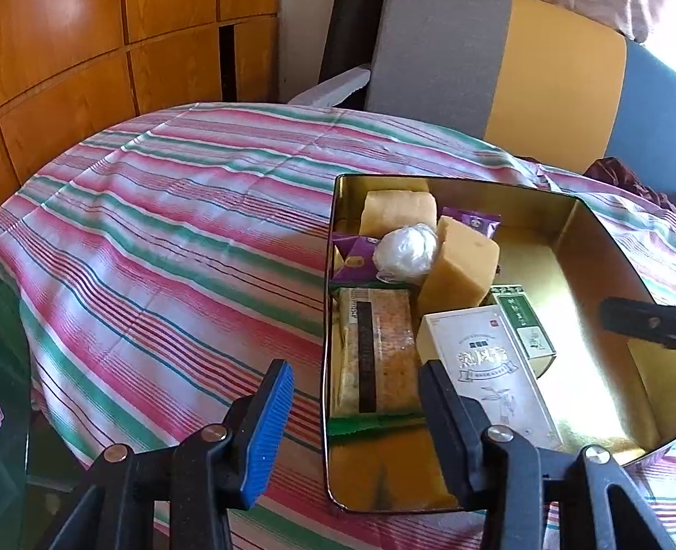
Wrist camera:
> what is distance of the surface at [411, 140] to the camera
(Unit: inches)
18.9 inches.
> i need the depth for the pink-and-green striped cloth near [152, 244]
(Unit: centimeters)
31.3 centimeters.
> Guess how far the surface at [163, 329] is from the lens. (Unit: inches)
9.5 inches.
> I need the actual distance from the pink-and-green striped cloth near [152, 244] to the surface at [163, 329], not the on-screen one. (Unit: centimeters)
11.4 centimeters.
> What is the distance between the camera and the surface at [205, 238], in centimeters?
32.3 centimeters.
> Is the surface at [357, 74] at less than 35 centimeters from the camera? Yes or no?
No.
